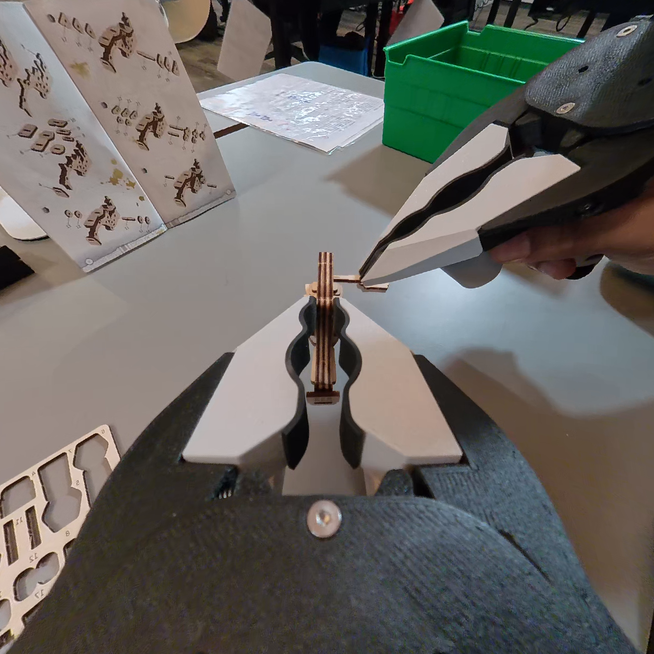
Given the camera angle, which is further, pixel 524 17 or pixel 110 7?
pixel 524 17

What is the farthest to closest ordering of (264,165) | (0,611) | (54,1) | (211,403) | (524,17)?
(524,17) > (264,165) > (54,1) > (0,611) > (211,403)

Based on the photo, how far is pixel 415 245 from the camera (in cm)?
14.2

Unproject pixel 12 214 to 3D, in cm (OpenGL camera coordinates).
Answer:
(-33.7, 12.0, -30.4)

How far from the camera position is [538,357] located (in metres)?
0.217

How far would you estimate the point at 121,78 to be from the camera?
237 mm

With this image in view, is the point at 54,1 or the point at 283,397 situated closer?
the point at 283,397

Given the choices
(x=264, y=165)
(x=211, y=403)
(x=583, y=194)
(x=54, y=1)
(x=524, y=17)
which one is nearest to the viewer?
(x=211, y=403)

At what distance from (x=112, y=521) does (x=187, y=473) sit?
0.54 inches

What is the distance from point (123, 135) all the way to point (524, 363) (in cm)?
38.6

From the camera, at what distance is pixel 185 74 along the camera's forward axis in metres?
0.260

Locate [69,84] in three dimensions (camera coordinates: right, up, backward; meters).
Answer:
(-0.199, 0.187, -0.220)

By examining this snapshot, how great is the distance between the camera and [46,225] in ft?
0.769

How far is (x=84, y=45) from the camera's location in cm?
21.8

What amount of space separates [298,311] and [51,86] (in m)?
0.278

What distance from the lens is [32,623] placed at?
1.68 inches

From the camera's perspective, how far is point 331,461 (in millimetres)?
175

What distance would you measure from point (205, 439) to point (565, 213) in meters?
0.148

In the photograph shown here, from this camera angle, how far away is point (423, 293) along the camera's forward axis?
25.3cm

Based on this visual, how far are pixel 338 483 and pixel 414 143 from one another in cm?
41.5

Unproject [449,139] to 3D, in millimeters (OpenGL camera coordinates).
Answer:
(151, 229, -346)

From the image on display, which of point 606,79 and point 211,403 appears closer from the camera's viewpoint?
point 211,403

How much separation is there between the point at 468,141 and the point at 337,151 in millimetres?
296
